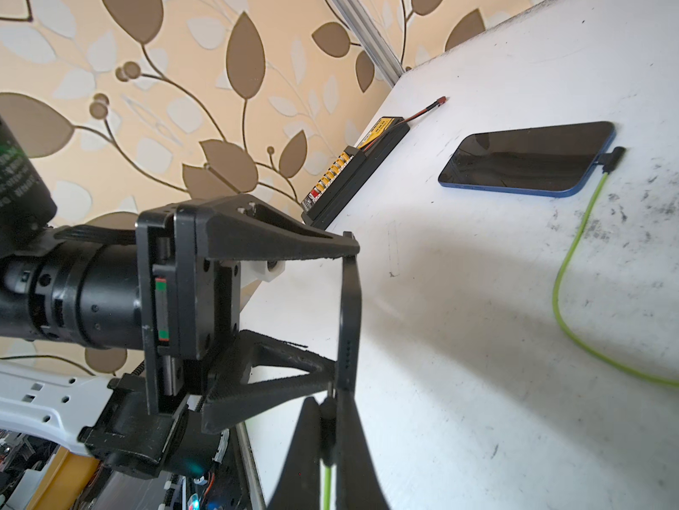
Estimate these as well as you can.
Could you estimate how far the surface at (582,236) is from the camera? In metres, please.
0.221m
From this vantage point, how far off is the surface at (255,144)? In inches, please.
24.9in
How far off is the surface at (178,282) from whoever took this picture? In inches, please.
5.2in
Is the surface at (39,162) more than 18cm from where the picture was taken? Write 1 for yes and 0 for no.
1
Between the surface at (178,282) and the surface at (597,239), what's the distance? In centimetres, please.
27.3cm
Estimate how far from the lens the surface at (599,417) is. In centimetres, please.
16.6cm
